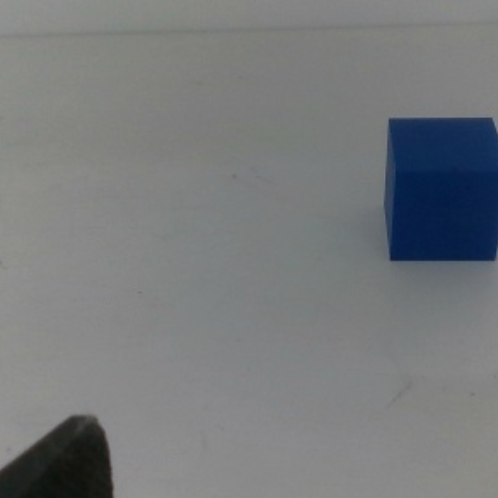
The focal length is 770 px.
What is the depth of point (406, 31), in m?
0.600
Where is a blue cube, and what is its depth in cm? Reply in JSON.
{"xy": [445, 186], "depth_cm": 34.6}
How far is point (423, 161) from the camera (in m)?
0.349
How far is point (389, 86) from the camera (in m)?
0.524
